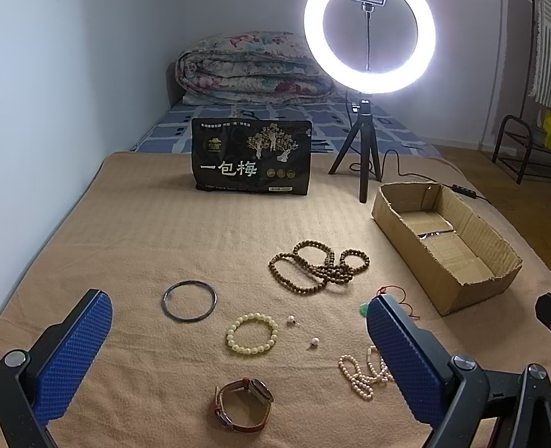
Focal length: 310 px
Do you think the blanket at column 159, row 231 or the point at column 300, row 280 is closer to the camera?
That's the point at column 300, row 280.

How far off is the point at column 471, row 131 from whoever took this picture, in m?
Estimated at 1.952 metres.

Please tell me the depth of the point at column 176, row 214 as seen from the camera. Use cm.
About 54.2 centimetres from the camera.

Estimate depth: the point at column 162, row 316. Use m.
Looks like 0.359 metres.

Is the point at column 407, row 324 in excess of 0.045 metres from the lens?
yes

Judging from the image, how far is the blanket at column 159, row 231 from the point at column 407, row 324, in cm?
About 47.2 centimetres, straight-line.

